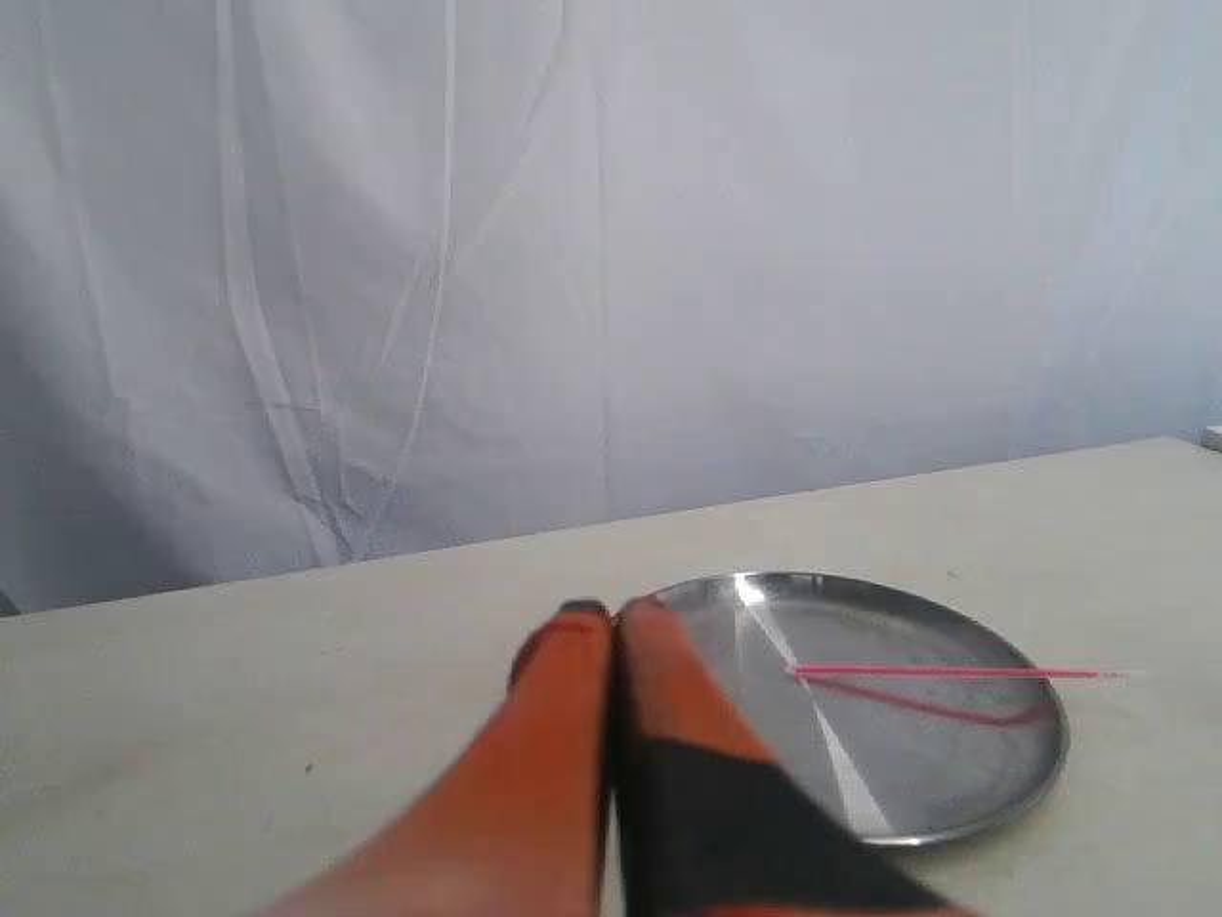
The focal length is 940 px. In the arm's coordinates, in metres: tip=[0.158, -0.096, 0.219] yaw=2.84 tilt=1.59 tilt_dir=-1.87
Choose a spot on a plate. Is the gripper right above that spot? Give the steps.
Plate: pixel (898, 791)
Where the gripper would land: below the picture
Error right in the picture ≈ 0.145 m
Error up in the picture ≈ 0.270 m
Picture right, in the arm's axes = (cos(yaw), sin(yaw)) = (cos(2.84), sin(2.84)) = (-0.955, 0.297)
Picture up, in the arm's axes = (-sin(yaw), cos(yaw)) = (-0.297, -0.955)
Move = error right × picture right + error up × picture up = 0.145 × (-0.955, 0.297) + 0.270 × (-0.297, -0.955) = (-0.219, -0.215) m
Target = tip + move = (0.158, -0.096) + (-0.219, -0.215) = (-0.061, -0.311) m
Distance to move = √((-0.219)² + (-0.215)²) = 0.307 m
Lined up (within 0.02 m)? 0.307 ≥ 0.02, so no
